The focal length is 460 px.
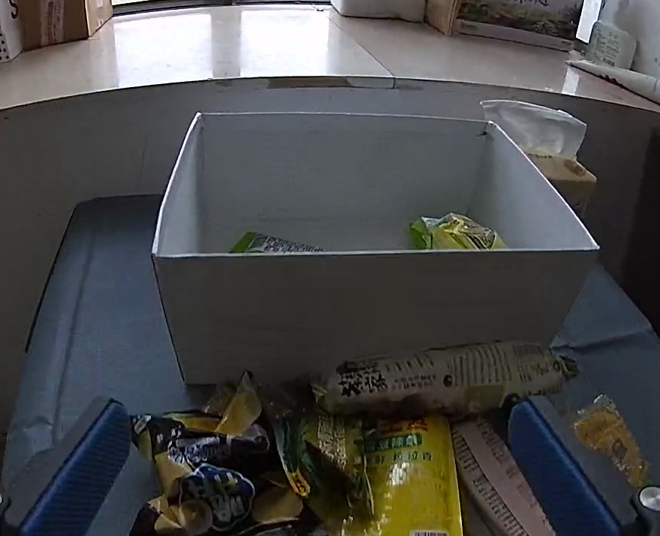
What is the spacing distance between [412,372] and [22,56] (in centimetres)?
73.8

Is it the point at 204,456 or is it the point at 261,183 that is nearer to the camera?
the point at 204,456

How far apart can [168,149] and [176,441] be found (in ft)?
1.157

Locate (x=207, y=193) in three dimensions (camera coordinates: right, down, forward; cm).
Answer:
(-12.0, -7.3, 43.9)

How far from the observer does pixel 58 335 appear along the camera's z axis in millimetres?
333

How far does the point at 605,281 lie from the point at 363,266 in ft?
1.095

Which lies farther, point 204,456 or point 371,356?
point 371,356

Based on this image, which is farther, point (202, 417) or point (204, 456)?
point (202, 417)

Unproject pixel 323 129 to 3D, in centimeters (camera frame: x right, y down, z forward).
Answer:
(-0.5, -12.7, 41.1)

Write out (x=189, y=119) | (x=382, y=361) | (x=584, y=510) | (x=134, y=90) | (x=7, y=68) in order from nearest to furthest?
(x=584, y=510) < (x=382, y=361) < (x=134, y=90) < (x=189, y=119) < (x=7, y=68)

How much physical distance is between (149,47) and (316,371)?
0.501 metres

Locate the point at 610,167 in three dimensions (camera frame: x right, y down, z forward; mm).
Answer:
(444, -159, 621)

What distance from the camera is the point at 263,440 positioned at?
23.9 cm

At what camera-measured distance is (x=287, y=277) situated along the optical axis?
0.843ft

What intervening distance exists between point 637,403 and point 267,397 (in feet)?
1.001

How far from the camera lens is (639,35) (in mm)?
637

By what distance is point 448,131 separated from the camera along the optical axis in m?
0.424

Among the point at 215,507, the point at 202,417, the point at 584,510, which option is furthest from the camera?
the point at 202,417

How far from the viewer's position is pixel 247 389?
260 mm

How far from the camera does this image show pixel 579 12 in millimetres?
737

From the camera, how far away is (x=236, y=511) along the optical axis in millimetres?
216

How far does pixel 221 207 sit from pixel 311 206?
0.294 feet

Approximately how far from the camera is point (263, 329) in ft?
0.930
